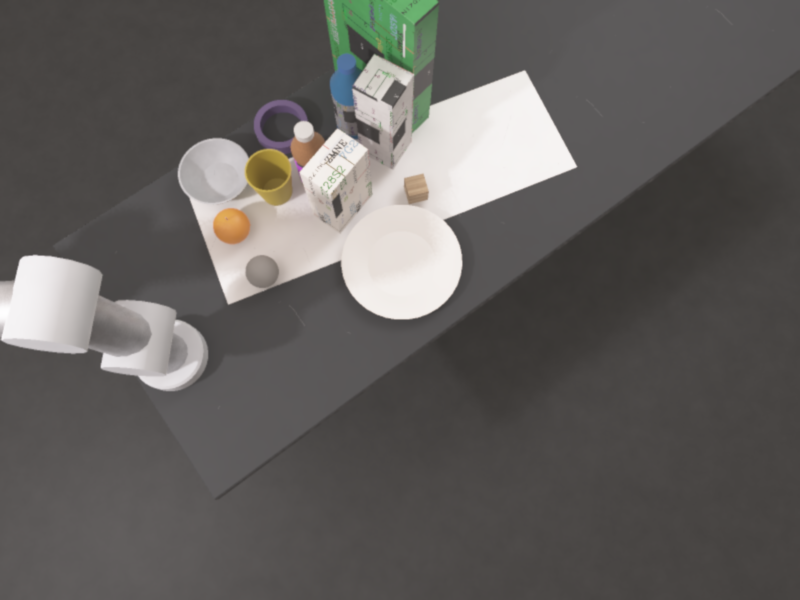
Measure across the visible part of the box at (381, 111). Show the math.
Actual size ~ 9.7 cm
Edge pixels: (355, 110), (412, 113)
Apparent size = sqrt((412 - 355)**2 + (113 - 110)**2) = 57 px
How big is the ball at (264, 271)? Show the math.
Actual size ~ 5.4 cm
Edge pixels: (245, 271), (278, 271)
Apparent size = 278 - 245 = 33 px
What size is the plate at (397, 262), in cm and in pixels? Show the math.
Actual size ~ 20.8 cm
Edge pixels: (342, 262), (461, 262)
Apparent size = 461 - 342 = 119 px
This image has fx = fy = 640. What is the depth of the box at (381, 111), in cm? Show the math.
Depth = focal length * actual size / apparent size = 640 * 9.7 / 57 = 108.9 cm
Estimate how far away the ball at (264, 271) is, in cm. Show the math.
Depth = focal length * actual size / apparent size = 640 * 5.4 / 33 = 104.7 cm
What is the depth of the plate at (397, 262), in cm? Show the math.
Depth = focal length * actual size / apparent size = 640 * 20.8 / 119 = 111.9 cm
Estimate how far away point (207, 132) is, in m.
1.919
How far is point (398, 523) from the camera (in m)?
1.634
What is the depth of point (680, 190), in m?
1.874
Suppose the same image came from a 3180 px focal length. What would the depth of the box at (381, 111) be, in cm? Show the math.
Depth = focal length * actual size / apparent size = 3180 * 9.7 / 57 = 541.2 cm
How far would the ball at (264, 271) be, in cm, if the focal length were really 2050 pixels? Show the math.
Depth = focal length * actual size / apparent size = 2050 * 5.4 / 33 = 335.5 cm
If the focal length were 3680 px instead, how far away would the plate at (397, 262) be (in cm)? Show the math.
Depth = focal length * actual size / apparent size = 3680 * 20.8 / 119 = 643.2 cm
